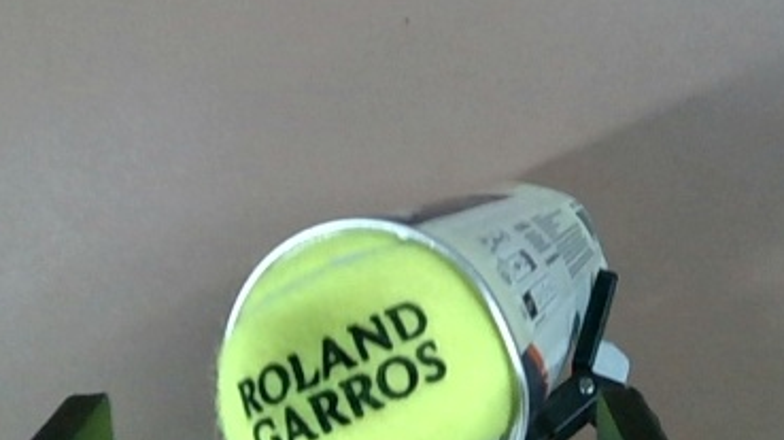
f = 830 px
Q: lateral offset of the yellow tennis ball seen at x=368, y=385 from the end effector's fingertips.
3 millimeters right.
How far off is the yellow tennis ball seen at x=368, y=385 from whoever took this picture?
157 millimeters.
